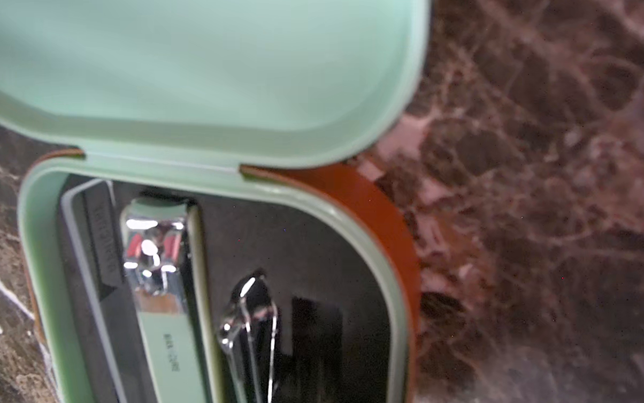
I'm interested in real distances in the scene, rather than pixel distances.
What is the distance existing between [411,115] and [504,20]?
22 millimetres

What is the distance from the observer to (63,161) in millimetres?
81

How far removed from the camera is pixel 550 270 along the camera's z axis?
0.246ft

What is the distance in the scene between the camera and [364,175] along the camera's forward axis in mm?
81

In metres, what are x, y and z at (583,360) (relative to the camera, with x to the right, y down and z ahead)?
(0.053, 0.030, 0.079)

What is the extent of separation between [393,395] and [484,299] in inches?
1.07

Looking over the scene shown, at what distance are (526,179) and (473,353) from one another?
3.9 centimetres

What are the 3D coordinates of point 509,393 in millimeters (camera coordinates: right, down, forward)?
(42, 40, 86)

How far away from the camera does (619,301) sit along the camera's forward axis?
0.240 feet

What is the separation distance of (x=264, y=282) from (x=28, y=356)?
14.8cm

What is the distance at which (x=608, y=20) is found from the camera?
6.0 cm

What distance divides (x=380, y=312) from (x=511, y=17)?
0.057 meters

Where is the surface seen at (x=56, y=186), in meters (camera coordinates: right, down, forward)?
(-0.070, -0.004, 0.091)

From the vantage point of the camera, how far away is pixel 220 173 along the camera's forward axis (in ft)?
0.238

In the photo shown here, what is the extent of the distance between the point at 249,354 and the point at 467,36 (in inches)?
3.11

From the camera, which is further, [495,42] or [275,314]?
[275,314]

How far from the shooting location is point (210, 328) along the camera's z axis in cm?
9.2

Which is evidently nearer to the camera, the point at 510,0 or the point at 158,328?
the point at 510,0

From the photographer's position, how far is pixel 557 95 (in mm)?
65

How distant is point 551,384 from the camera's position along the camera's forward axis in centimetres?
8.3

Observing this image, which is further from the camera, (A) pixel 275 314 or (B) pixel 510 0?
(A) pixel 275 314
